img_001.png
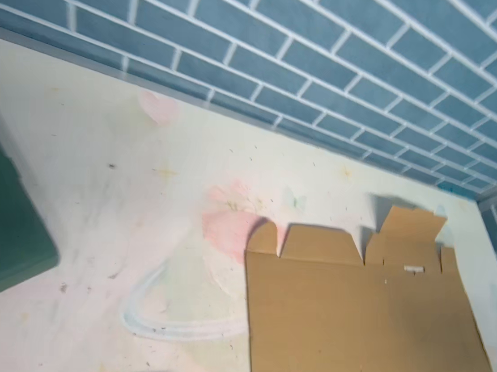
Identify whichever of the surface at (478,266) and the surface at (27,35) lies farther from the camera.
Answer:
The surface at (478,266) is more distant.
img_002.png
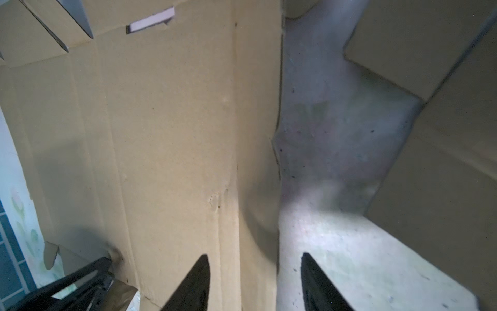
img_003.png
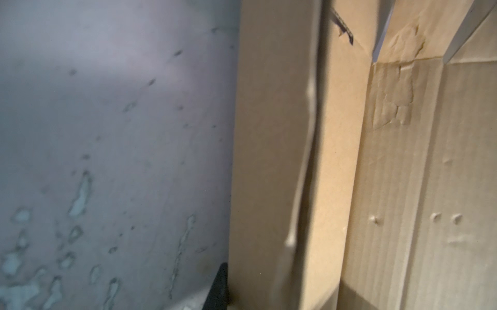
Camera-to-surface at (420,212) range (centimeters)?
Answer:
Looks like 10.4 cm.
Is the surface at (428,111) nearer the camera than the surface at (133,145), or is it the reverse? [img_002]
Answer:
the surface at (428,111)
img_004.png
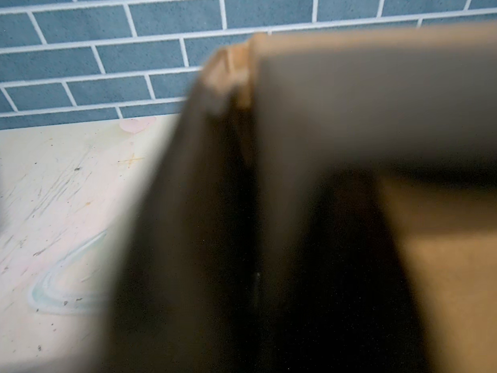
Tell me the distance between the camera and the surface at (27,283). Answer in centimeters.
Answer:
It's 21.3 cm away.
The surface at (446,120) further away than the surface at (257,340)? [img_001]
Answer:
yes
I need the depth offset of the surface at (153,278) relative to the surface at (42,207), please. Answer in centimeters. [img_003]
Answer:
The gap is 2.2 cm.
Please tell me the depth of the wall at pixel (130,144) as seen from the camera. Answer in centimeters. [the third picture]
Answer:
7.4 cm, roughly.
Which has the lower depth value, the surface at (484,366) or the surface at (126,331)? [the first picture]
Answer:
Pretty sure it's the surface at (126,331).
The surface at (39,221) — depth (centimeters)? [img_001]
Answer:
Close to 27.5 cm.
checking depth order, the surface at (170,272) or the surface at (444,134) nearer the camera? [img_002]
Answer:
It's the surface at (444,134).
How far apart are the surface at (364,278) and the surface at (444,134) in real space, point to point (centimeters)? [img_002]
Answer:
Somewhere around 9.3 cm.
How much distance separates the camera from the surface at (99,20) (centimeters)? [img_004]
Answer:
Looks like 39.1 cm.
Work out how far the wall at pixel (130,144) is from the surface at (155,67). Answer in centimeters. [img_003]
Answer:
Estimated: 3.3 cm.
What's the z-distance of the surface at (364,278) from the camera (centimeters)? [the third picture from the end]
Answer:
Depth: 11.7 cm.
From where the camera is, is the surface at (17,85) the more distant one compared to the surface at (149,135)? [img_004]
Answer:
yes
